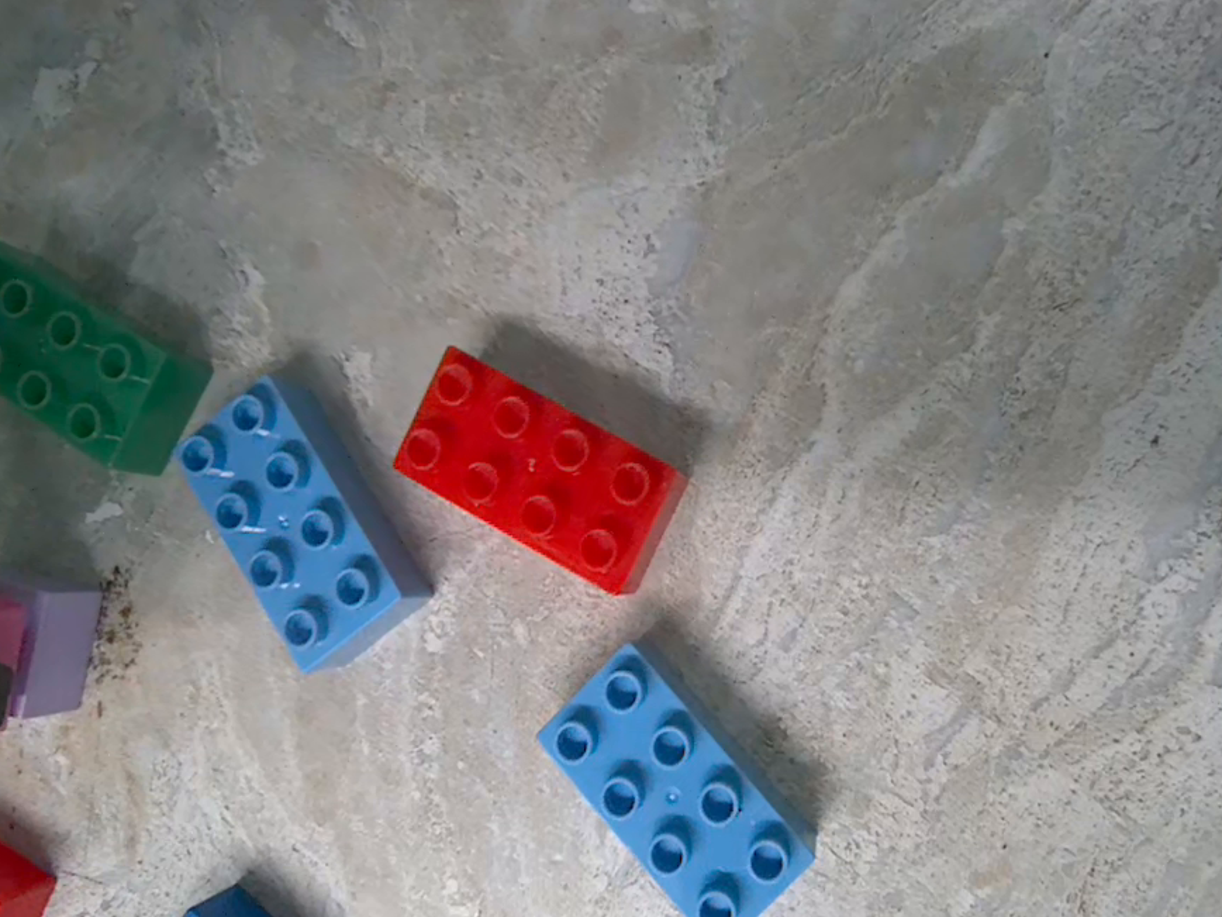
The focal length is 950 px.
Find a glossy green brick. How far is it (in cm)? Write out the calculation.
Location: (13, 330)
Opposite edges: (28, 414), (94, 306)
Span in pixels = sqrt((94 - 28)^2 + (414 - 306)^2) = 127 px
Physical span ≈ 3.2 cm
Distance from the camera = focal length * physical span / span in pixels = 950 * 3.2 / 127 = 23.9 cm
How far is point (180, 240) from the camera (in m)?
0.256
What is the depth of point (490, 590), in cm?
24.3
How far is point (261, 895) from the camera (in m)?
0.250
